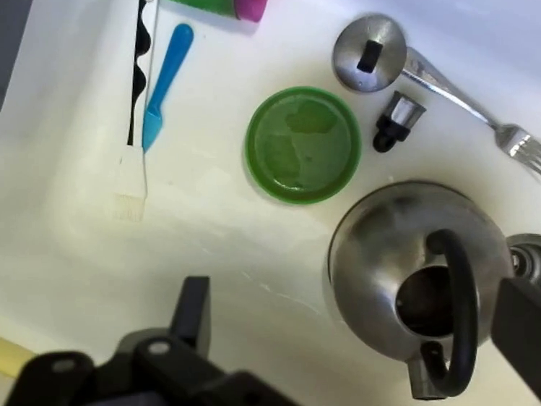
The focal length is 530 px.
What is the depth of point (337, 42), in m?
0.56
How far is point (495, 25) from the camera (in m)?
0.54
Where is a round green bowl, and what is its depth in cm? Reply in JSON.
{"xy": [303, 145], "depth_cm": 59.3}
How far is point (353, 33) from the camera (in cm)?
55.6
